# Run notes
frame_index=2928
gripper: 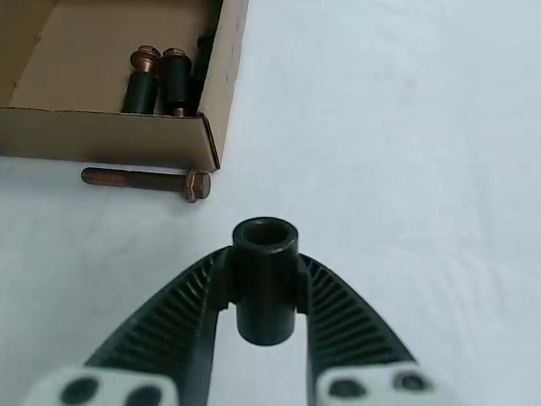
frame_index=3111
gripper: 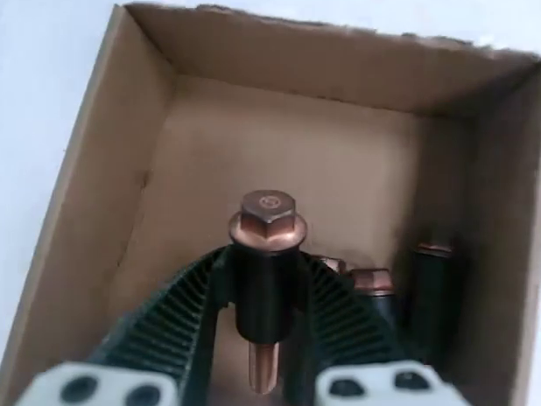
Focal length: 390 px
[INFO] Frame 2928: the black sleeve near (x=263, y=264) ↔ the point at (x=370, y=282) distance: 10.5cm.
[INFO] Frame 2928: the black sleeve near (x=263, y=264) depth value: 11.8cm.
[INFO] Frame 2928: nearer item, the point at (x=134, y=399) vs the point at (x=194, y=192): The point at (x=134, y=399).
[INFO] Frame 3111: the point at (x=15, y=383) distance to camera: 13.5cm.
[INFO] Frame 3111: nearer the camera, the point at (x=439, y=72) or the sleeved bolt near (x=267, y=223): The sleeved bolt near (x=267, y=223).
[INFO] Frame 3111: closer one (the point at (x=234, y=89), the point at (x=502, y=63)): The point at (x=502, y=63).
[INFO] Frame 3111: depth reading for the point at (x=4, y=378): 13.4cm.
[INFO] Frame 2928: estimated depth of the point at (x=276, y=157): 23.9cm.
